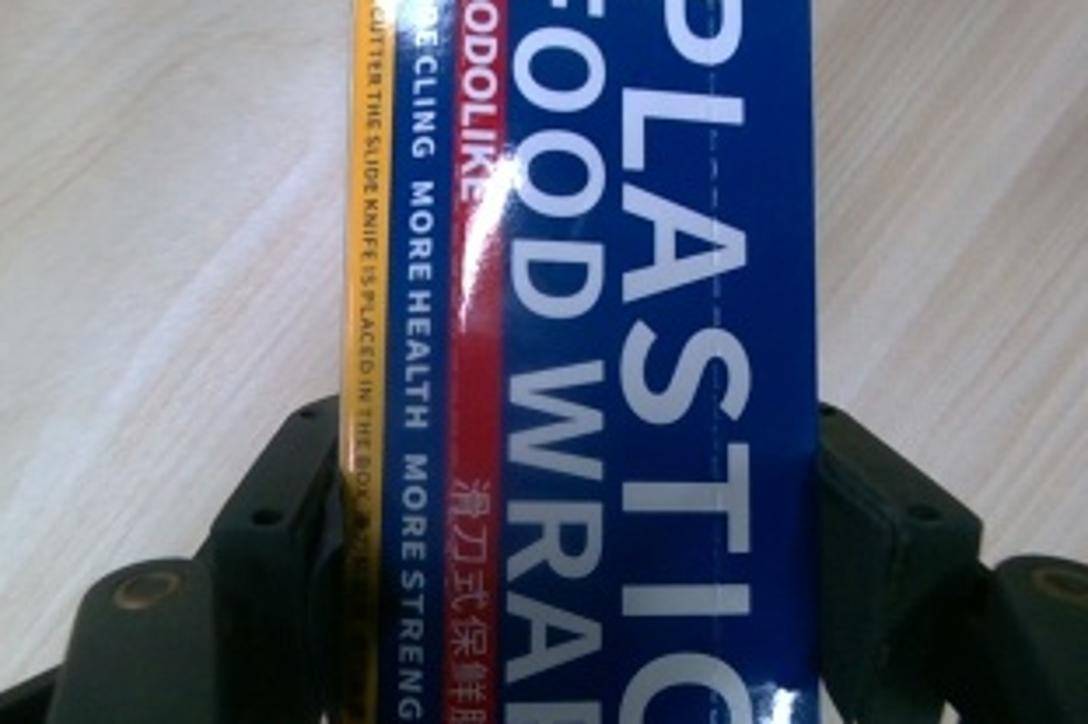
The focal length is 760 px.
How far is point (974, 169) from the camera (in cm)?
17.2
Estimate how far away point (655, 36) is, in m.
0.088
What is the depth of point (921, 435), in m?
0.172
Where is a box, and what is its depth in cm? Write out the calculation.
Location: (582, 362)
Opposite edges: (344, 398), (813, 398)
Span in pixels = 813 - 344 = 469 px
Physical span ~ 5.3 cm
Distance = focal length * physical span / span in pixels = 760 * 5.3 / 469 = 8.6 cm
